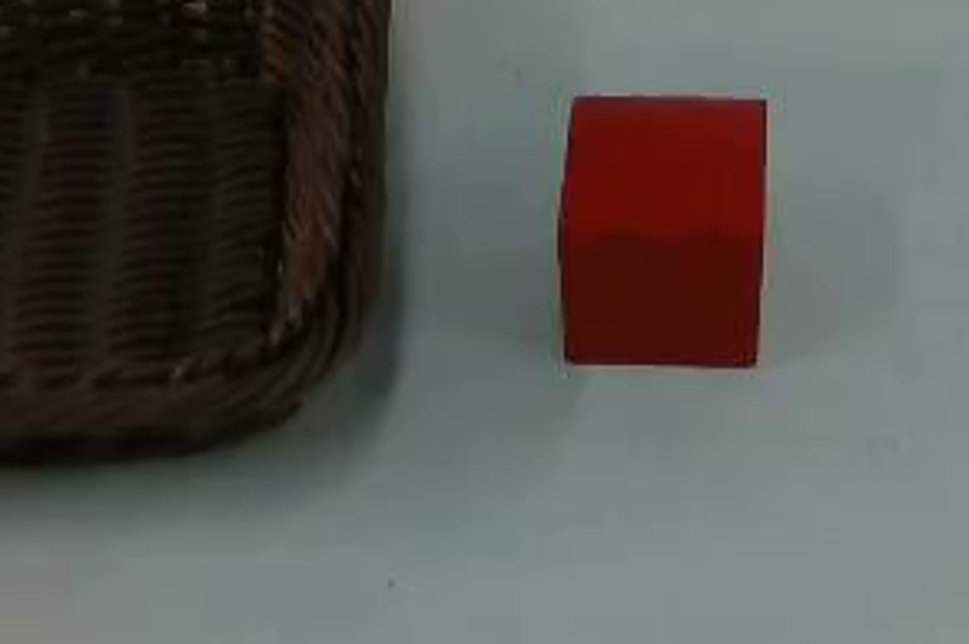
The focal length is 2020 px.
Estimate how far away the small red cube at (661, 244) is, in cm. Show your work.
True span ≈ 6.5 cm
Edges: (658, 362), (665, 100)
Apparent span = √((665 − 658)² + (362 − 100)²) = 262 px
Depth = focal length × true span ÷ apparent span = 2020 × 6.5 ÷ 262 = 50.1 cm
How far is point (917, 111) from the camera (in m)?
0.571
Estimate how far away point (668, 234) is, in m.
0.470
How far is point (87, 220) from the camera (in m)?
0.533
